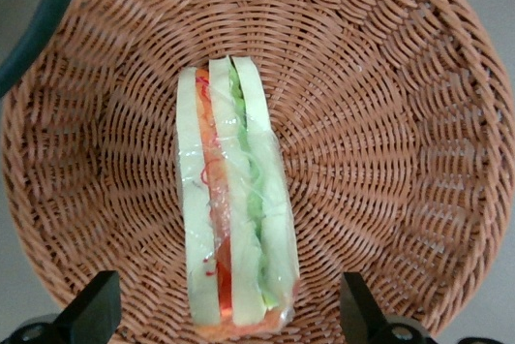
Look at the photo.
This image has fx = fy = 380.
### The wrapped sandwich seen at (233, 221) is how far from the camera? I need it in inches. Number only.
6.5

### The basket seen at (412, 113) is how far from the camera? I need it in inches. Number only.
9.5

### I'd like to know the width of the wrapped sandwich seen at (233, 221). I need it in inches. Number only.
1.9

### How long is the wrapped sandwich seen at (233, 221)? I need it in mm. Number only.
147

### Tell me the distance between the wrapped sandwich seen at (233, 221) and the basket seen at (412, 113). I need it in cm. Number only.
14.5

